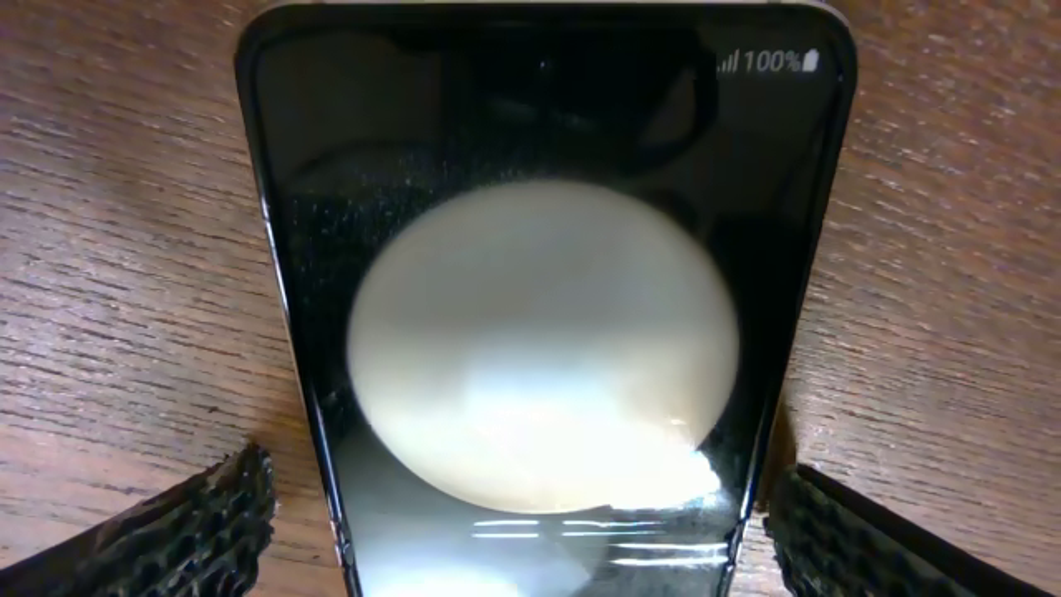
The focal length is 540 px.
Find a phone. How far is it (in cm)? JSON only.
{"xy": [672, 101], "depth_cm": 6.6}
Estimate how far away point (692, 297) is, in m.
0.077
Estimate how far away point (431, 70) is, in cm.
6.5
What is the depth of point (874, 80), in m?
0.072
